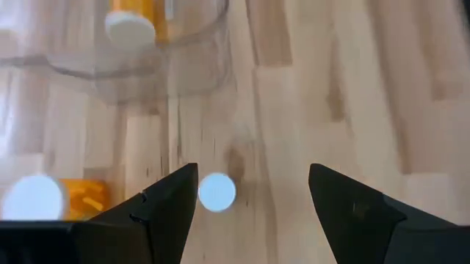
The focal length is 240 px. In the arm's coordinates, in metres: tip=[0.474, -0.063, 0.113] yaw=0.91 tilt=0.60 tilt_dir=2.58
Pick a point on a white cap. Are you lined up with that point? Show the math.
White cap: pixel (217, 189)
Going straight down, the gripper lands at: (256, 184)
Error right in the picture ~ -0.028 m
Error up in the picture ~ -0.006 m
Picture right, in the arm's axes = (cos(yaw), sin(yaw)) = (cos(0.91), sin(0.91)) = (0.614, 0.790)
Picture up, in the arm's axes = (-sin(yaw), cos(yaw)) = (-0.790, 0.614)
Move = error right * picture right + error up * picture up = -0.028 * (0.614, 0.790) + (-0.006) * (-0.790, 0.614) = (-0.012, -0.026) m
Target = tip + move = (0.474, -0.063) + (-0.012, -0.026) = (0.462, -0.089) m
Distance to move = sqrt((-0.012)**2 + (-0.026)**2) = 0.029 m
Lined up (within 0.02 m)? 0.029 >= 0.02, so no
